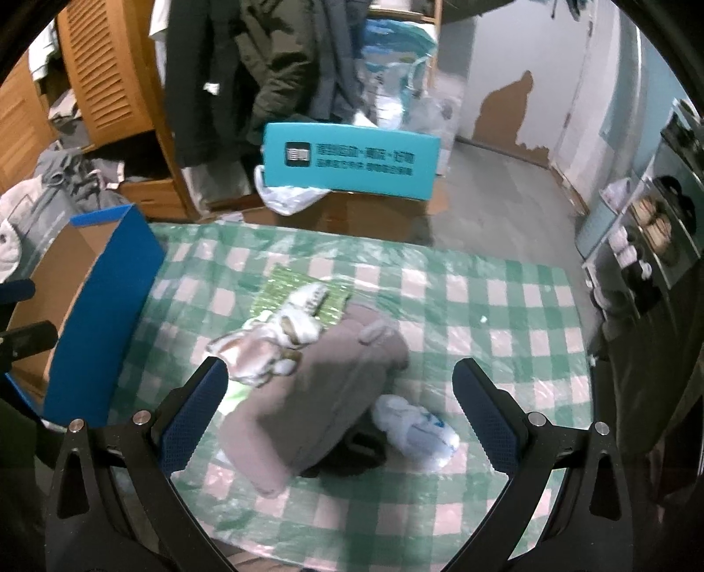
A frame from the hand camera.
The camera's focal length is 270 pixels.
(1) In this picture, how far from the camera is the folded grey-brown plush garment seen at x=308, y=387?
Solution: The camera is 23.3 centimeters from the folded grey-brown plush garment seen at x=308, y=387.
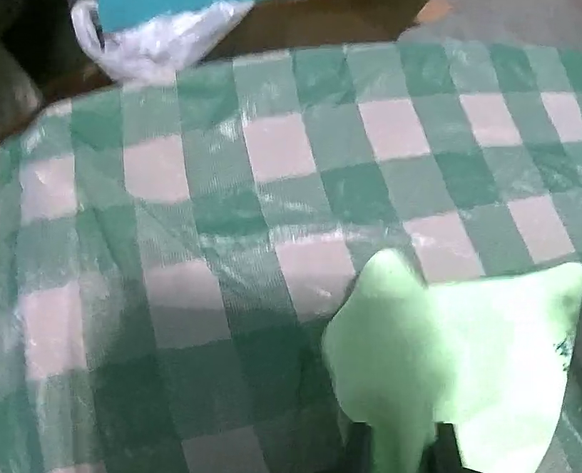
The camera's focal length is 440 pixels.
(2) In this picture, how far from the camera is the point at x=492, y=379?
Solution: The camera is 15.0 centimeters from the point at x=492, y=379.
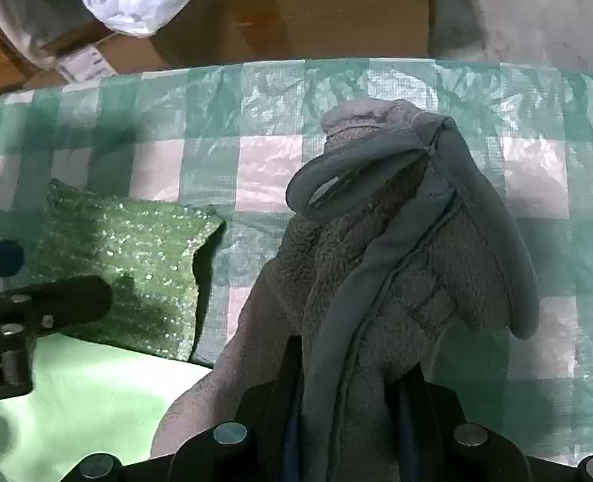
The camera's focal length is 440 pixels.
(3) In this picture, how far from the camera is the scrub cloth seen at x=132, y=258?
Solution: The camera is 19.3 centimeters from the scrub cloth seen at x=132, y=258.
